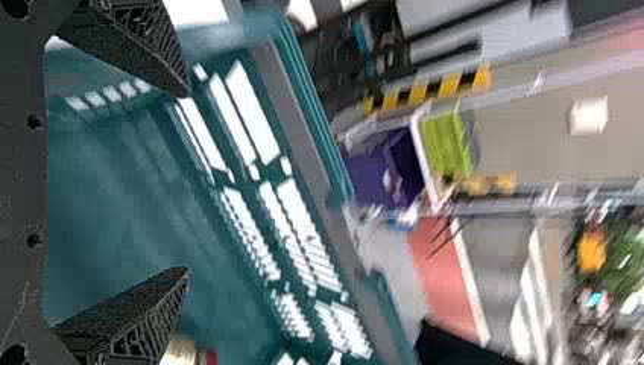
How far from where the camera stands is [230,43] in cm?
22.7

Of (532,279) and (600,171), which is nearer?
(600,171)

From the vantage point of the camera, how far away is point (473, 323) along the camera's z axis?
358.9cm

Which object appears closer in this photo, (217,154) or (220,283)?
(217,154)

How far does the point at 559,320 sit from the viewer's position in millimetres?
4719

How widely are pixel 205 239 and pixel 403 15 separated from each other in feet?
6.08

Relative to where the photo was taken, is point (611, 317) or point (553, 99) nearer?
point (553, 99)

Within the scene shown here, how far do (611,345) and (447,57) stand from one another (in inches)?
208.45

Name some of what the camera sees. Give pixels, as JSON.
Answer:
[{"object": "bottle", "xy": [183, 352]}]

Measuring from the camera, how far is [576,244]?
4312 mm

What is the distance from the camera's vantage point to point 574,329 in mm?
4630

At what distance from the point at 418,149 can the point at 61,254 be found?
1620 millimetres

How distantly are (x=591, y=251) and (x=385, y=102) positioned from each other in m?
3.96

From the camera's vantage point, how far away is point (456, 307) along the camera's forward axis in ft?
11.85

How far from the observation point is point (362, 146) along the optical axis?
72.17 inches

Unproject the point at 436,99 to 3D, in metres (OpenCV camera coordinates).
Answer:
(0.649, -0.463, 1.862)

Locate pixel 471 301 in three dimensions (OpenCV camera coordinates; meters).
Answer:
(1.603, 1.294, 3.507)

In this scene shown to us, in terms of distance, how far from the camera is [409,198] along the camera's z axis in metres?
1.85
